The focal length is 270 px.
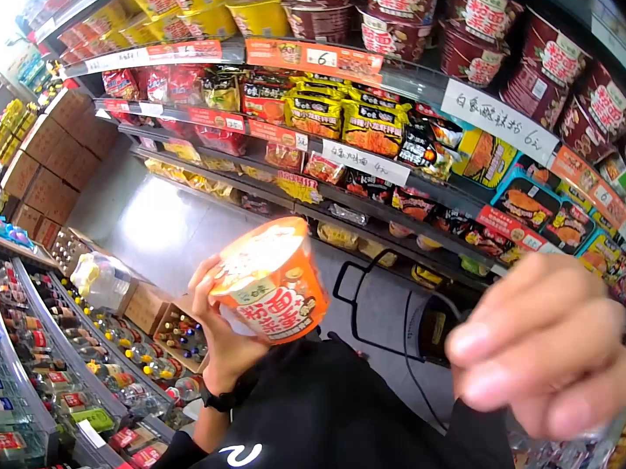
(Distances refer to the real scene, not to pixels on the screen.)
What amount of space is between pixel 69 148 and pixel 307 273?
2736mm

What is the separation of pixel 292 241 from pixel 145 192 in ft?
6.865

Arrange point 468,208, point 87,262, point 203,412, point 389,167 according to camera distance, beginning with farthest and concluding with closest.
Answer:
point 87,262 > point 468,208 > point 389,167 > point 203,412

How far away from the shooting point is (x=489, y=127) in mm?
406

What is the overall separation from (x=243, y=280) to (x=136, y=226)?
79.83 inches

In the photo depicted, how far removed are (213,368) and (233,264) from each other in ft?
0.517

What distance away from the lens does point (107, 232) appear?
1841 millimetres

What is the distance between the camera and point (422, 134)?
1.901ft

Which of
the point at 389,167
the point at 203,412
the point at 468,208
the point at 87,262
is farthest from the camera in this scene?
the point at 87,262

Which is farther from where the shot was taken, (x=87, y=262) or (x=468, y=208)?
(x=87, y=262)

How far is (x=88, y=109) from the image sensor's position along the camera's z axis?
1.536 metres

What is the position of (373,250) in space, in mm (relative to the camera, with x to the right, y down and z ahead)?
(291, 74, 1281)

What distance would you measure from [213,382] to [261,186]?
1087 millimetres

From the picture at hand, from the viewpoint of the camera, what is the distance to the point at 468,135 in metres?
0.566

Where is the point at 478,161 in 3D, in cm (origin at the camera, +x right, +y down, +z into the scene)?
(45.0, -19.4, 60.4)

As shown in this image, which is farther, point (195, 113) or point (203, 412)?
point (195, 113)

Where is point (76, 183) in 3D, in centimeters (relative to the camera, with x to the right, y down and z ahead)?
(-222.4, -51.6, 178.8)

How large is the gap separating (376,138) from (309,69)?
10.24 inches

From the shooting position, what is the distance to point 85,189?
1.844 m

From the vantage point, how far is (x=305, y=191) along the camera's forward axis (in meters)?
1.024

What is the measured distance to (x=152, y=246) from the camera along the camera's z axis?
1.695 m

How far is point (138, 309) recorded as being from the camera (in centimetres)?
124.1

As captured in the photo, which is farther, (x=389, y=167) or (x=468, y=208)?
(x=468, y=208)
